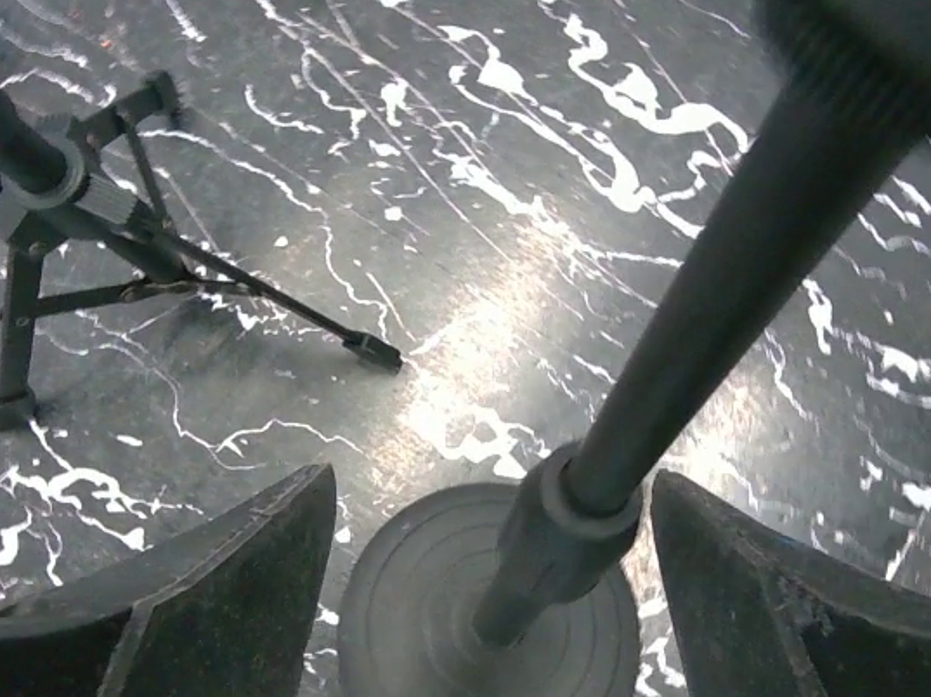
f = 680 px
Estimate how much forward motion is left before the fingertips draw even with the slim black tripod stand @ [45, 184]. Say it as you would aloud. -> eight centimetres
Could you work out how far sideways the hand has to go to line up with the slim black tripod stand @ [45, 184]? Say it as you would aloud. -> left twelve centimetres
